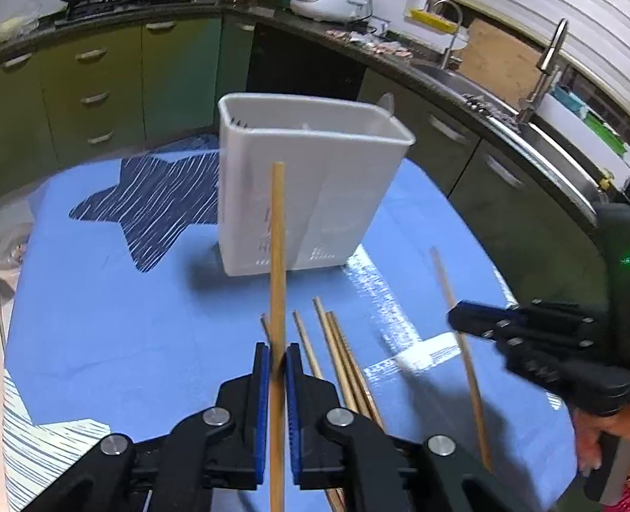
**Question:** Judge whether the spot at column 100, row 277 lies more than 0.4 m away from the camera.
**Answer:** nope

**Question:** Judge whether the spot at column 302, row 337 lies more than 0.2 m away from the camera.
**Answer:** yep

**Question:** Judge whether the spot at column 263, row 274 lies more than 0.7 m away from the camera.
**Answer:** nope

